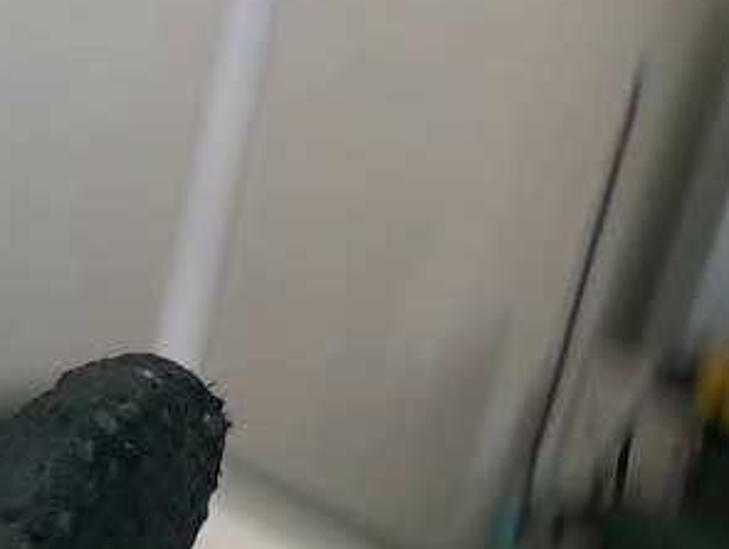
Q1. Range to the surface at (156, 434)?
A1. Roughly 8.4 centimetres from the viewpoint.

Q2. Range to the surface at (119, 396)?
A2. Roughly 8.3 centimetres from the viewpoint.

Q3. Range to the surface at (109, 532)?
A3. Roughly 7.5 centimetres from the viewpoint.

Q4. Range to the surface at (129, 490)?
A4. Roughly 7.8 centimetres from the viewpoint.

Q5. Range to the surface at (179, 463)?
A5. Roughly 8.7 centimetres from the viewpoint.

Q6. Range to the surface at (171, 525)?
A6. Roughly 8.6 centimetres from the viewpoint.

